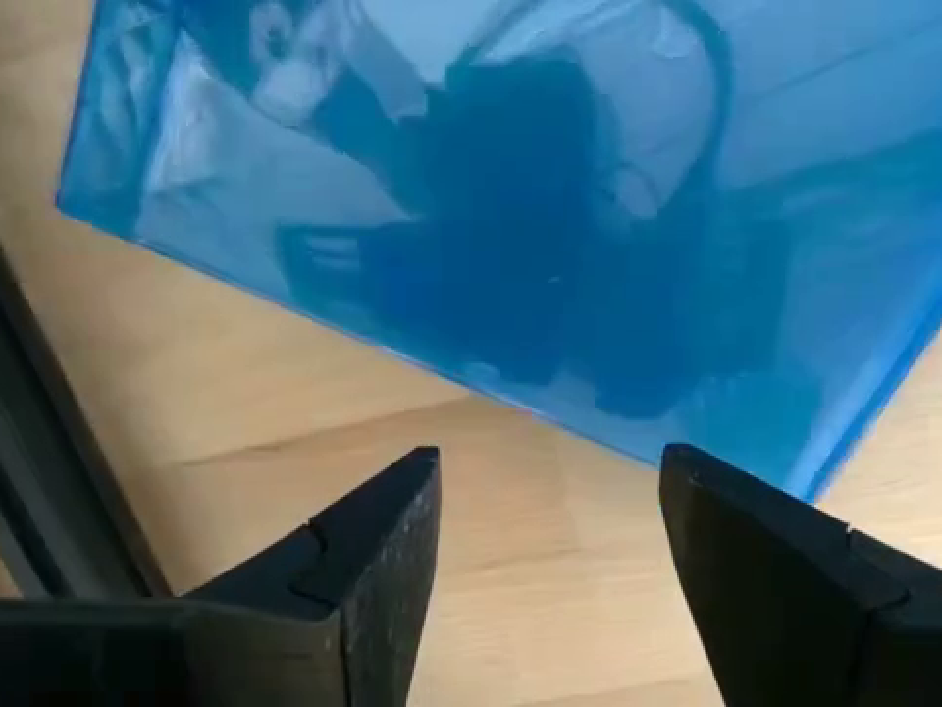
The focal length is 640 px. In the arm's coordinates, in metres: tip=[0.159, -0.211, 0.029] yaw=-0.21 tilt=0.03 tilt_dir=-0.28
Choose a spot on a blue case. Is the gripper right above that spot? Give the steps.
Blue case: at (654, 207)
Where the gripper would land: (513, 377)
Gap right in the picture ≈ 0.030 m
Gap up in the picture ≈ 0.039 m
Picture right, in the arm's axes = (cos(yaw), sin(yaw)) = (cos(-0.21), sin(-0.21)) = (0.978, -0.208)
Picture up, in the arm's axes = (-sin(yaw), cos(yaw)) = (0.208, 0.978)
Move = gap right · picture right + gap up · picture up = 0.030 · (0.978, -0.208) + 0.039 · (0.208, 0.978) = (0.037, 0.032) m
Target = tip + move = (0.159, -0.211) + (0.037, 0.032) = (0.196, -0.179) m
Distance to move = √(0.037² + 0.032²) = 0.049 m
Lined up (within 0.02 m)? 0.049 ≥ 0.02, so no
